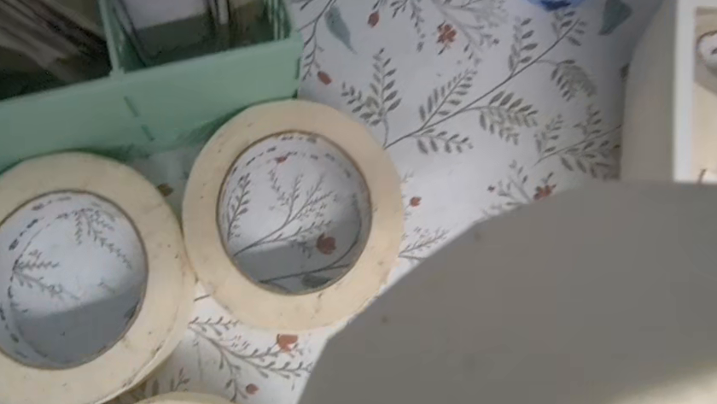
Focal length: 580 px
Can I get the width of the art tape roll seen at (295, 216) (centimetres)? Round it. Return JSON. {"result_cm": 11}
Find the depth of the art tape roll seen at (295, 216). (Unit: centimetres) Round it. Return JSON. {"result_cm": 33}
